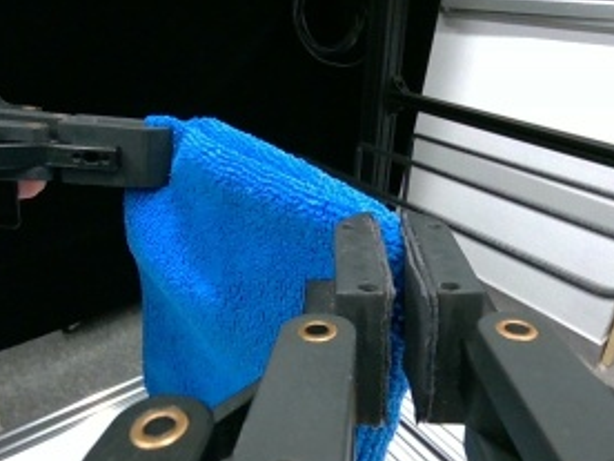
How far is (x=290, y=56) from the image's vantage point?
1360mm

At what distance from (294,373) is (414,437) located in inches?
16.12

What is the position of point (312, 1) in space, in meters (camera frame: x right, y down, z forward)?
(0.017, -0.629, 1.315)

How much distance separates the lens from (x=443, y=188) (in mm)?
1654

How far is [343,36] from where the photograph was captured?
1.40 m

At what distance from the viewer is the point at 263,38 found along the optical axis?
50.98 inches

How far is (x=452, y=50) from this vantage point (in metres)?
1.46

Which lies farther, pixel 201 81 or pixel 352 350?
pixel 201 81

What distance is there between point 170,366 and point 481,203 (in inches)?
58.46

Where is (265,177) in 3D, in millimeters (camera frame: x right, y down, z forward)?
(-12, -16, 149)

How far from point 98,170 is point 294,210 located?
0.333 ft

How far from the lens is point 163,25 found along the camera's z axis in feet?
3.75

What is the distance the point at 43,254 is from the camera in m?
1.30

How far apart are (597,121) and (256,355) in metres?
1.31

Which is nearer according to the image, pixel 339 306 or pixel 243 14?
pixel 339 306

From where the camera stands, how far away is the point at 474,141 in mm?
1512

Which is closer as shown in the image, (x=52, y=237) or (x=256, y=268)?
(x=256, y=268)

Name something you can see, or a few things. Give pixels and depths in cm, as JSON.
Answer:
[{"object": "cloth", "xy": [241, 266], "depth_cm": 16.3}]
